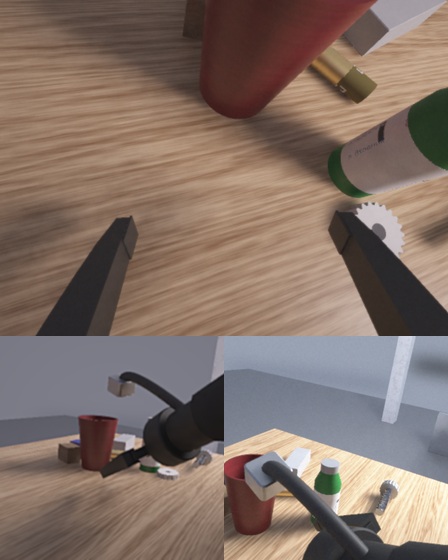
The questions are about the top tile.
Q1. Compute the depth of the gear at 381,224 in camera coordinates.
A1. approximately 18.5 cm

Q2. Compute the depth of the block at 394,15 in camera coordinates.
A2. approximately 23.8 cm

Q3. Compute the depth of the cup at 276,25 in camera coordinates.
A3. approximately 10.6 cm

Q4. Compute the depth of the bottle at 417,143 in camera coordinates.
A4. approximately 13.7 cm

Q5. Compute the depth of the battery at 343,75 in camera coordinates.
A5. approximately 21.8 cm

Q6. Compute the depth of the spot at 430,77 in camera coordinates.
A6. approximately 27.6 cm

